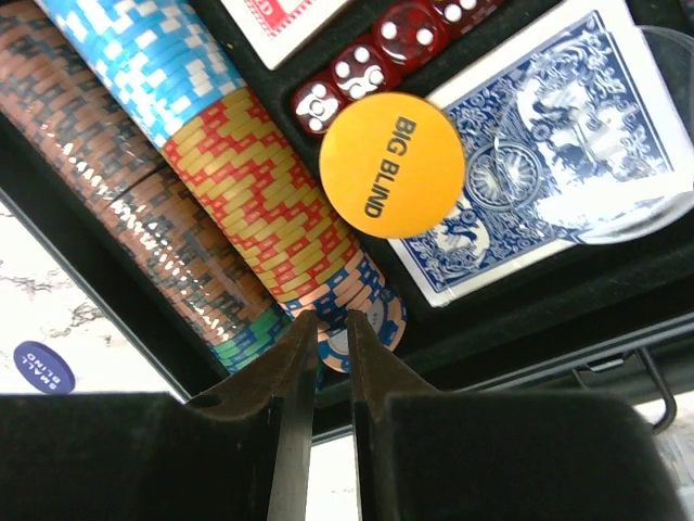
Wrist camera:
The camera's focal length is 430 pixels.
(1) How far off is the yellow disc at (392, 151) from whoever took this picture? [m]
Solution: 0.135
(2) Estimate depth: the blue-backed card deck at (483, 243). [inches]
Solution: 5.7
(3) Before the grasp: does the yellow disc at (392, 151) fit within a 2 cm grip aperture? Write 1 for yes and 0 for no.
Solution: 0
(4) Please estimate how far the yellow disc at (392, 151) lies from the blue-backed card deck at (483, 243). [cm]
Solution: 4.4
